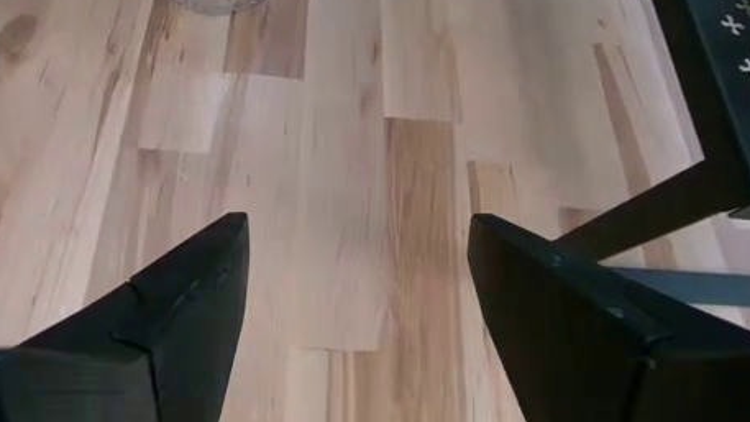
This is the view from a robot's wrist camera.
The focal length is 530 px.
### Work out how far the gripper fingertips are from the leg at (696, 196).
0.104 metres

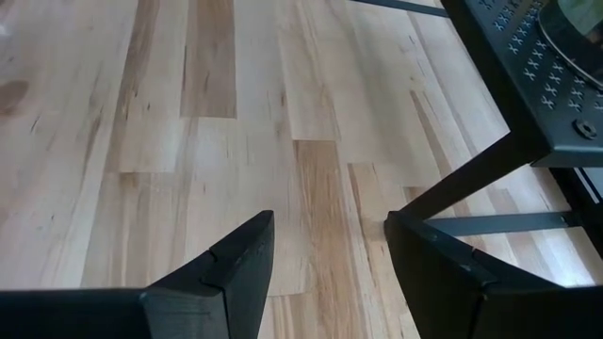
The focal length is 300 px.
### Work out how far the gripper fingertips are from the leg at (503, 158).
0.082 metres

